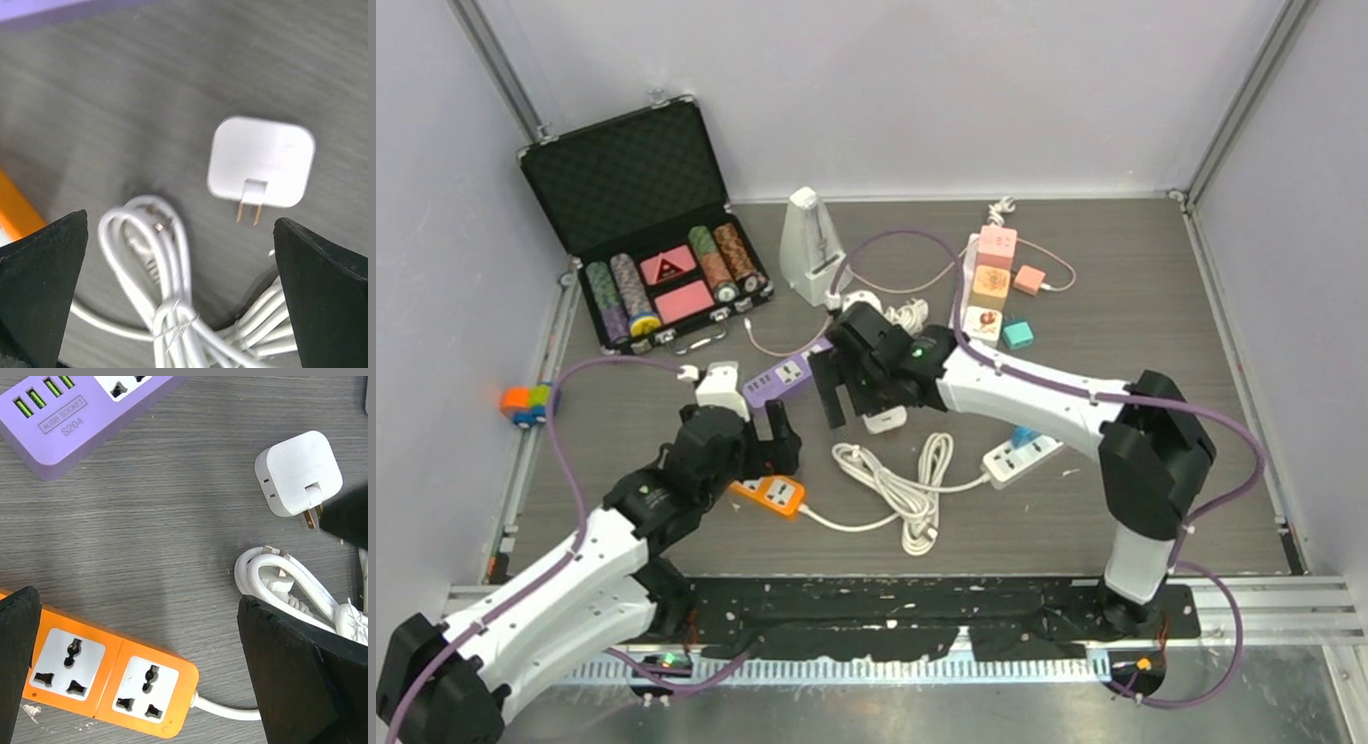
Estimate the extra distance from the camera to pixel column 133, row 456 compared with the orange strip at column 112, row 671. roughly 4 cm
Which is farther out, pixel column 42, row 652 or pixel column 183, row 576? pixel column 183, row 576
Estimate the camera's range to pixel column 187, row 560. roughly 25 cm
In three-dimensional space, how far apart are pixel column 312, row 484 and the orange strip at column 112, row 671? roughly 21 cm
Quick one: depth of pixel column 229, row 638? roughly 26 cm
